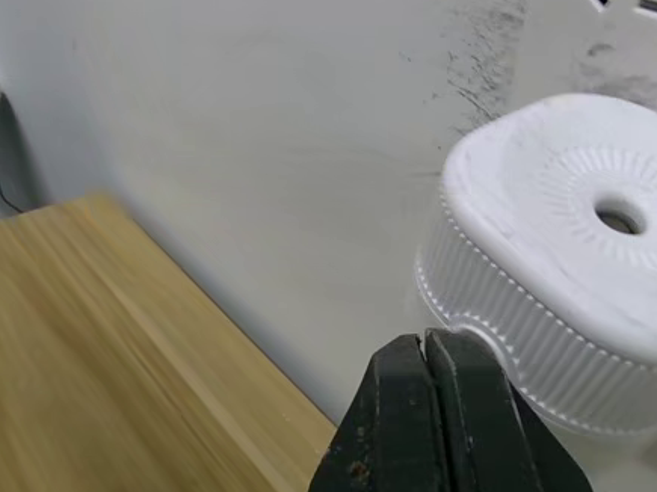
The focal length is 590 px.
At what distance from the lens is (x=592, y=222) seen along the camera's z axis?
3.51 inches

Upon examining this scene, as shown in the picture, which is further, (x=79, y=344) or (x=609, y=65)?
(x=79, y=344)

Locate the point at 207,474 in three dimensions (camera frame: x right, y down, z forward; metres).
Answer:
(-0.072, 0.136, 0.345)

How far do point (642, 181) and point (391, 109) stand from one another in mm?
136

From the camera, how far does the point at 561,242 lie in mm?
84

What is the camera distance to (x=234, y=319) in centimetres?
46.3

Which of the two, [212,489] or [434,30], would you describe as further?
[212,489]

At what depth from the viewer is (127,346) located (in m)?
0.428

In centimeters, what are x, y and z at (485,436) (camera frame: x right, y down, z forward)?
(1.8, 2.1, 6.4)

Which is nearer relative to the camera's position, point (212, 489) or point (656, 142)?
point (656, 142)

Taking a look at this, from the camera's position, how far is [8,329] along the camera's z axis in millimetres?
441

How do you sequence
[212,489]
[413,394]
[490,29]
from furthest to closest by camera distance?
1. [212,489]
2. [490,29]
3. [413,394]

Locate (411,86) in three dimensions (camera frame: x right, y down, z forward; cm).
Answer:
(2.9, -5.6, 20.9)

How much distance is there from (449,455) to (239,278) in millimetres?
373

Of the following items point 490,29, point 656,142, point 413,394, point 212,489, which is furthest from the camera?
point 212,489

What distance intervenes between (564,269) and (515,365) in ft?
0.052

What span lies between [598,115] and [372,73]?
0.127 m

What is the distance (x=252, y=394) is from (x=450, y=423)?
0.342 m

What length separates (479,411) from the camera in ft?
0.219

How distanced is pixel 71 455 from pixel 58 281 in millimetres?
172

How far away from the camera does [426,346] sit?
0.080 metres

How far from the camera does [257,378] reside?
1.329 feet

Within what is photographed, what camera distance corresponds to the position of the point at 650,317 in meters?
0.076
